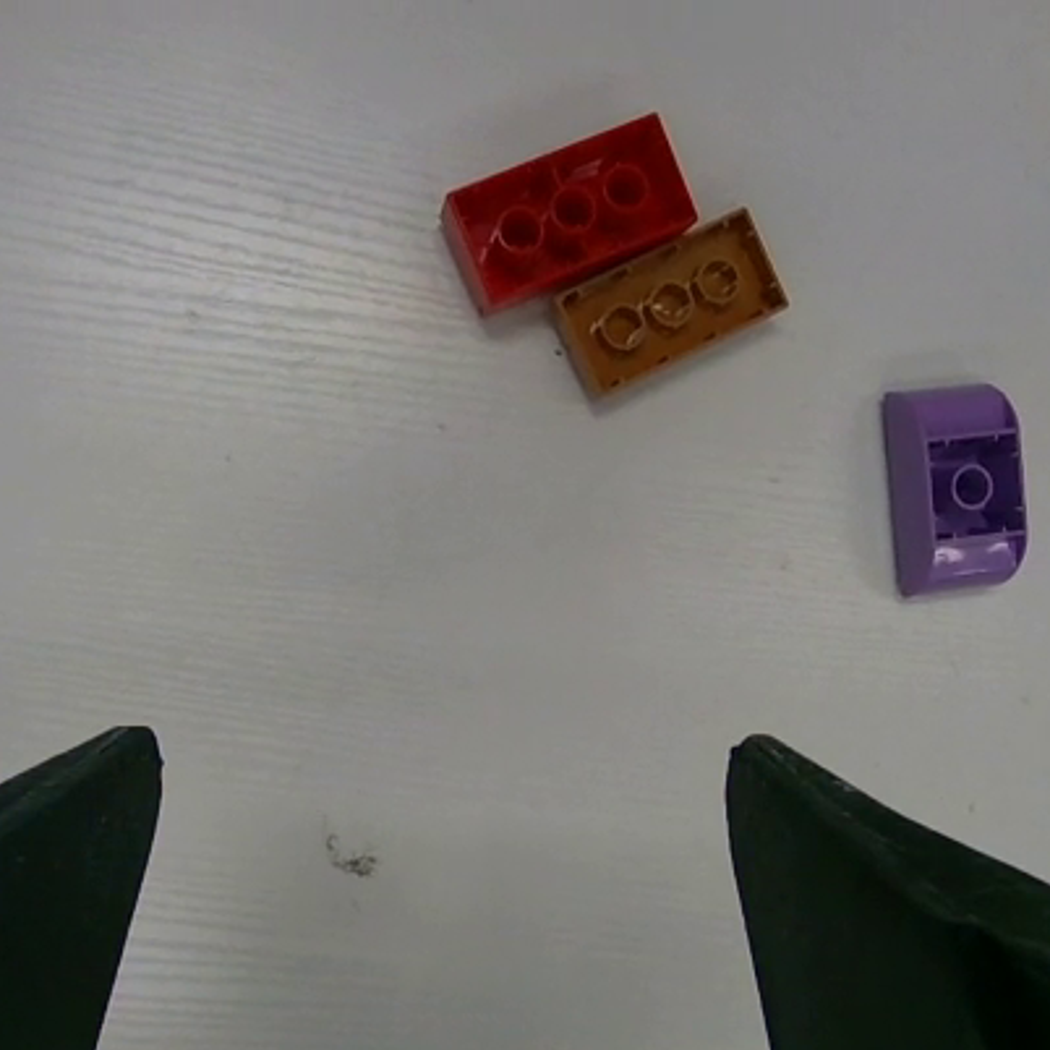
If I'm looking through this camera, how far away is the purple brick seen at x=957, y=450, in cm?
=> Looks like 30.0 centimetres.
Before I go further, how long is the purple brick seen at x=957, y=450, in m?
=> It's 0.058 metres long.
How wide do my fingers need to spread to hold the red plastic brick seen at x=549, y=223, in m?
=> 0.034 metres, roughly.
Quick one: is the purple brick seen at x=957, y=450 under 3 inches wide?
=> yes
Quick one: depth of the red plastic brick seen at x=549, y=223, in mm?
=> It's about 274 millimetres away.
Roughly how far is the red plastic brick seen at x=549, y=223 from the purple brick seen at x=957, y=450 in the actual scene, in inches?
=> My estimate is 5.4 inches.
